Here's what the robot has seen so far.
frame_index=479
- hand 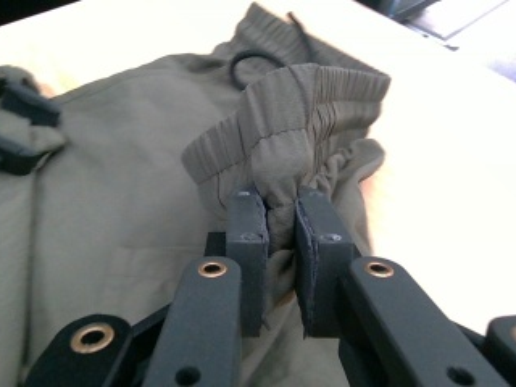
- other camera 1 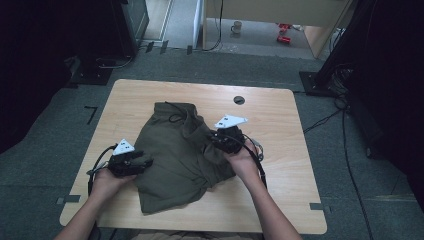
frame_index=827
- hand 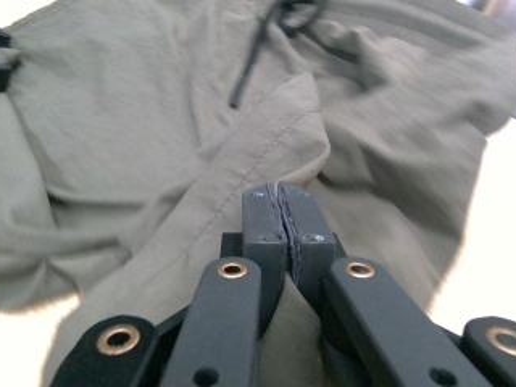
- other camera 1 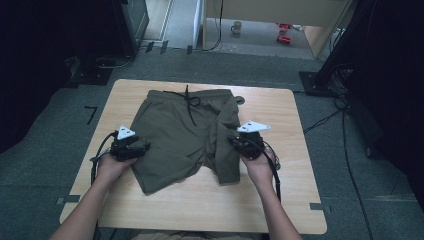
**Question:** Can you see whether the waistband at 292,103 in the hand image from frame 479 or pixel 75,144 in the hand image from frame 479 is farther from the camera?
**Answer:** pixel 75,144 in the hand image from frame 479

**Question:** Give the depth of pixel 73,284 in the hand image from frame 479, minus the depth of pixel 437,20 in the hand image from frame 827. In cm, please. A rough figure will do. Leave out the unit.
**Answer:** -7

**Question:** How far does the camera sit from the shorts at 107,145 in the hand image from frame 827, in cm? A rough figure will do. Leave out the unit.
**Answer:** 25

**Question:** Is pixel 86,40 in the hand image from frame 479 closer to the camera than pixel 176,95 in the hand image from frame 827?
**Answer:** No.

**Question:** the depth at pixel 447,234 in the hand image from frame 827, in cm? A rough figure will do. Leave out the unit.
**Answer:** 21

